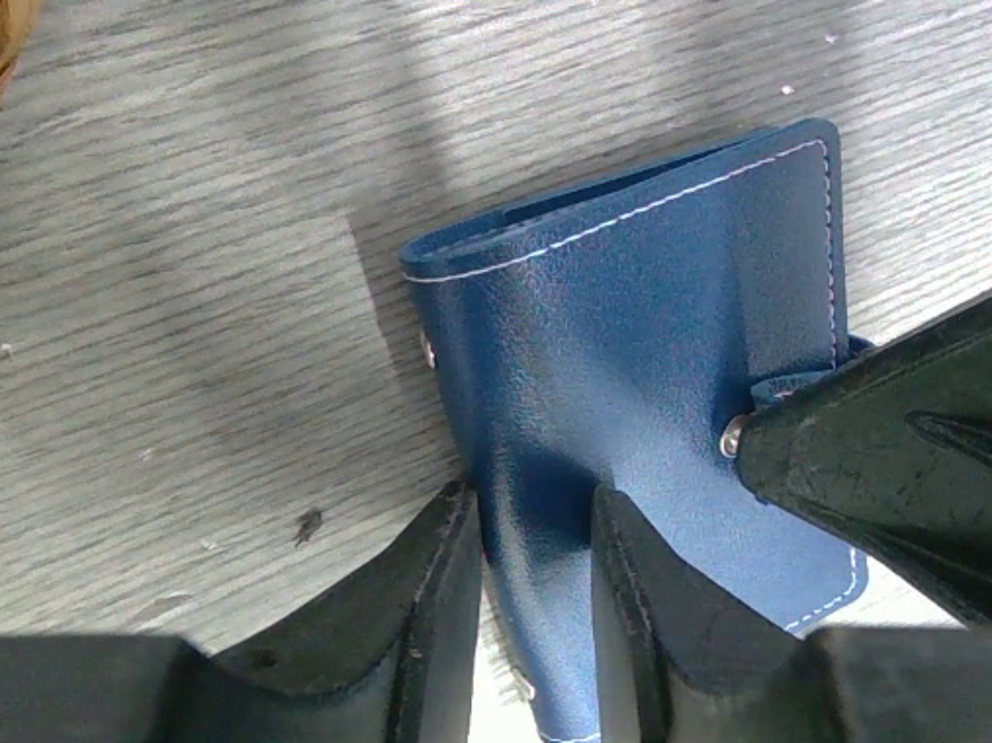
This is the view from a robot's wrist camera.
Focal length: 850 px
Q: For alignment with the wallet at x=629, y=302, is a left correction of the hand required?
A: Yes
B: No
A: B: No
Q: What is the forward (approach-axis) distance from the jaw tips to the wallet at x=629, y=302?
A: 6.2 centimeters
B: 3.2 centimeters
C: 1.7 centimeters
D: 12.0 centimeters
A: C: 1.7 centimeters
